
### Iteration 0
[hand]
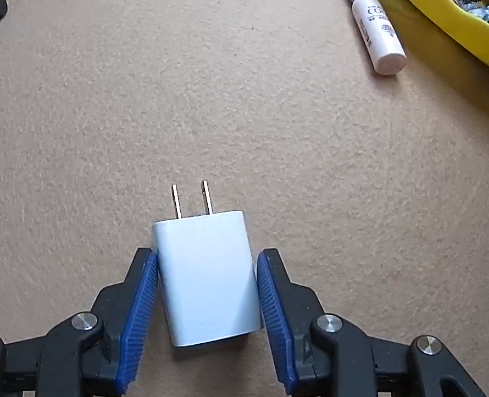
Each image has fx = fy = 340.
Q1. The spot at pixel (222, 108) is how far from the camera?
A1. 16.5 cm


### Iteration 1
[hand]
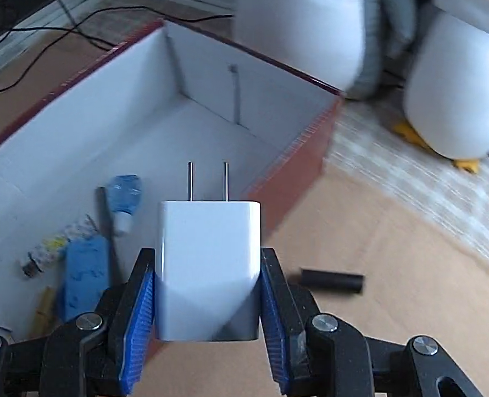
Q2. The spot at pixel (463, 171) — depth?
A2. 31.6 cm

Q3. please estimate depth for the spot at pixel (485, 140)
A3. 26.9 cm

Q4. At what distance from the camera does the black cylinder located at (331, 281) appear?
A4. 25.1 cm

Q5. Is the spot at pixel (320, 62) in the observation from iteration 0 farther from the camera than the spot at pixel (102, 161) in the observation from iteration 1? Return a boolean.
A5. false

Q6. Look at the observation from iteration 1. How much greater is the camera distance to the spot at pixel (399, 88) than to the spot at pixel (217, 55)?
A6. 9.8 cm

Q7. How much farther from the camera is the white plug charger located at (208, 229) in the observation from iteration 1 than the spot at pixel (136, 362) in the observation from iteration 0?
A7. 3.2 cm

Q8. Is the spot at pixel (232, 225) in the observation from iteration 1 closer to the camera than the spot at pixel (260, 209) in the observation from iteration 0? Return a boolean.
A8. true

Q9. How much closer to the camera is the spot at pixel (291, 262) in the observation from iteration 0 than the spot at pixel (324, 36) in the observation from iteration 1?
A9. 13.6 cm

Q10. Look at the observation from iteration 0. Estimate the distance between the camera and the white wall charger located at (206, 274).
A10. 11.5 cm

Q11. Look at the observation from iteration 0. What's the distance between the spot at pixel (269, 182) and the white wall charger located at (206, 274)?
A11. 5.9 cm

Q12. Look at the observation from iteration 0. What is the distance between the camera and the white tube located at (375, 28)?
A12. 16.8 cm

